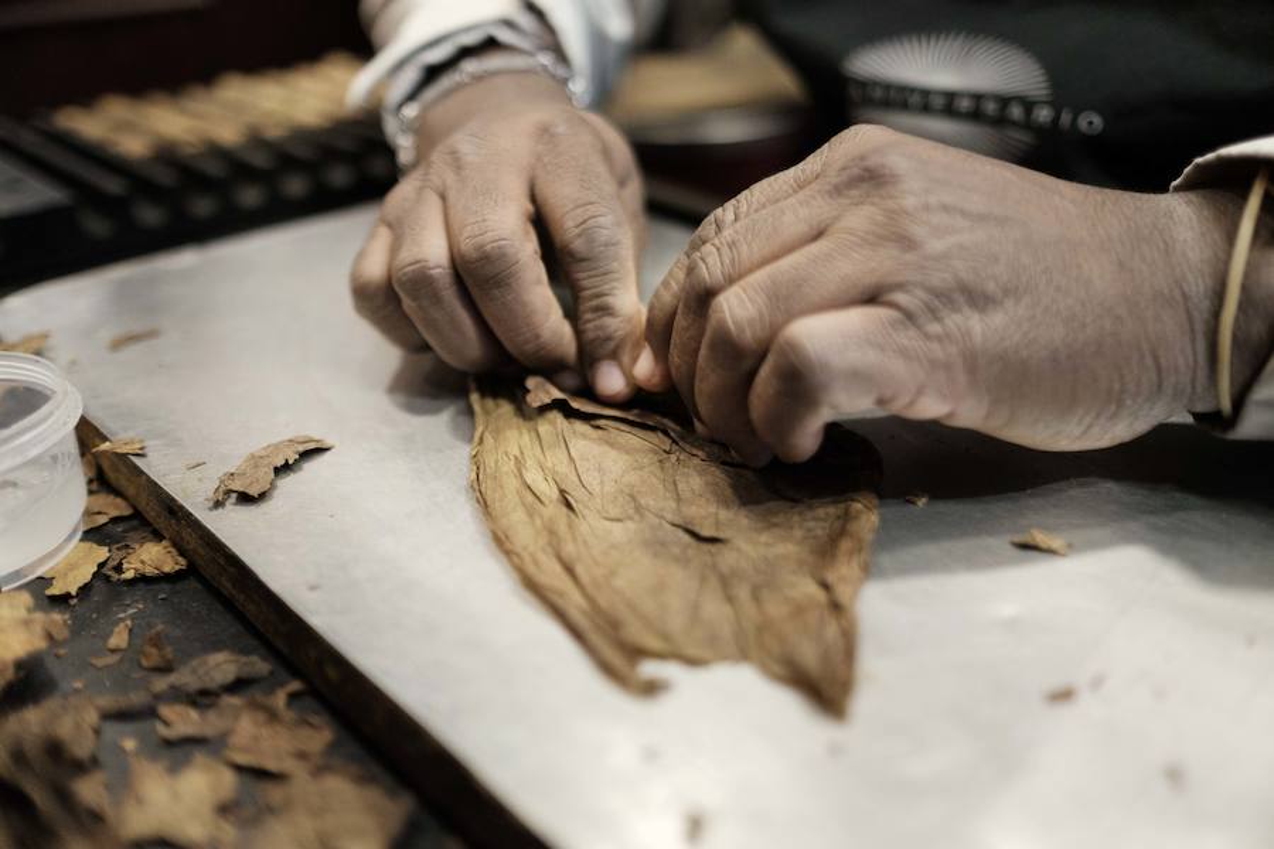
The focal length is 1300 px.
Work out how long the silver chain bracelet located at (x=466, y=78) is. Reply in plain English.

I'd guess 3.0 inches.

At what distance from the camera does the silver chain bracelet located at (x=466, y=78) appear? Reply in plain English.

Estimated at 21.1 inches.

